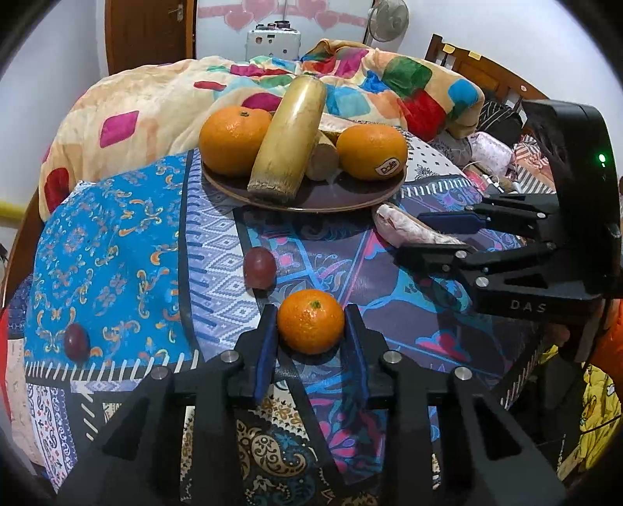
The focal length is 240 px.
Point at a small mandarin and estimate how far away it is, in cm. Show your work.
Pixel: (310, 320)
Edges: (277, 322), (344, 322)
Apparent size = 344 − 277 = 67 px
Physical size ≈ 3.1 cm
Distance from the camera = focal length × physical size / apparent size = 240 × 3.1 / 67 = 11.1 cm
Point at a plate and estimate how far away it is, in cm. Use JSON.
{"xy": [334, 196], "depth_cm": 18.6}
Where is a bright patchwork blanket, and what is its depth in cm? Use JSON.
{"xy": [163, 104], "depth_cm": 34.3}
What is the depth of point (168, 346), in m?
0.109
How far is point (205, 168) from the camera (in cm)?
17.6
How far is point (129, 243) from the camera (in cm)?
13.6
